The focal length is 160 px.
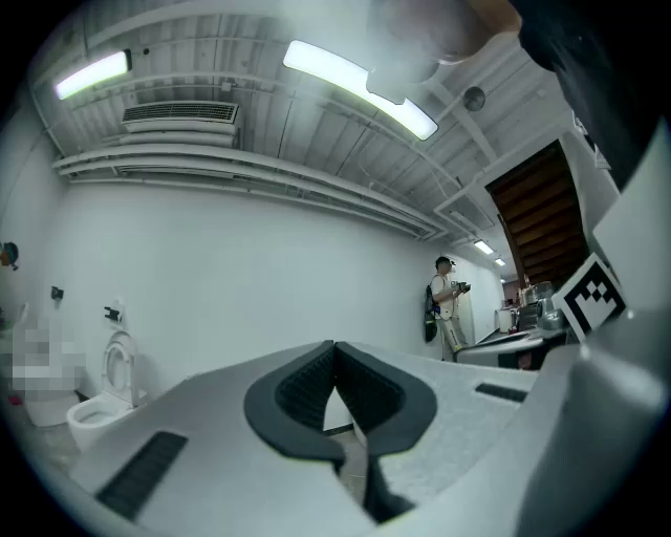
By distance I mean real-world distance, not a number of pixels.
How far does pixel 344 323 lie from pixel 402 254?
1.554 m

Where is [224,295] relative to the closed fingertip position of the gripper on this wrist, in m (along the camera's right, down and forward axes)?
(-1.002, 0.202, 1.154)

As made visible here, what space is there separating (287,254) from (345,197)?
0.954 m

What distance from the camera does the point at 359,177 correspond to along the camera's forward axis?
2.030m

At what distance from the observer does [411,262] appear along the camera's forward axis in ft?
8.337

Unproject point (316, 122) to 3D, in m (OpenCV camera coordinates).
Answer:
(-0.181, -1.471, 1.261)

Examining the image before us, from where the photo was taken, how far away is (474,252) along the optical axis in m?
4.246

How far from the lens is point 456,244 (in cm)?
342.2

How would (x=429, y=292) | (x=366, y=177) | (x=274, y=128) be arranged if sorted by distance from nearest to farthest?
(x=274, y=128) → (x=366, y=177) → (x=429, y=292)

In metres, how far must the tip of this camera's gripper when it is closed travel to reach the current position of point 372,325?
1.876

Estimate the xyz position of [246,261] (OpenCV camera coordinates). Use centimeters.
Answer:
(-86.2, -5.5, 144.9)

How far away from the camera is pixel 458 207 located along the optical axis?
2354 millimetres

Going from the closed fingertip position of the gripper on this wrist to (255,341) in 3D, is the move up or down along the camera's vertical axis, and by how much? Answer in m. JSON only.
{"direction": "down", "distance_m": 0.609}

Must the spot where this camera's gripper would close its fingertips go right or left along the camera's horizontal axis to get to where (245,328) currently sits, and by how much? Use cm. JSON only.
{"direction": "left", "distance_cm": 79.3}

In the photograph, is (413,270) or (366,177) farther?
(413,270)

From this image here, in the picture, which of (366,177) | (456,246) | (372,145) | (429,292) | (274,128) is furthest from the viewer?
(456,246)

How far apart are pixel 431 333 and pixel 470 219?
2404 millimetres

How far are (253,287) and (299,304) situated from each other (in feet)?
1.562

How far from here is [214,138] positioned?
1011 mm

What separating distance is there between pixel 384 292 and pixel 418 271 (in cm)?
98.0

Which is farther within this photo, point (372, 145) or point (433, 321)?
point (433, 321)

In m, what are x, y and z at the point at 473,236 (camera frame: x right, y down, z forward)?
(3.090, -0.683, 2.808)

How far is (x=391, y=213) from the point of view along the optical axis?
2.108 meters

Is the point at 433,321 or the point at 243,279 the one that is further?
the point at 433,321

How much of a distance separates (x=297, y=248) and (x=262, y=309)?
0.757 m

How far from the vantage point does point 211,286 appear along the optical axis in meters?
1.229

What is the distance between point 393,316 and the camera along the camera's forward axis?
1.994 metres
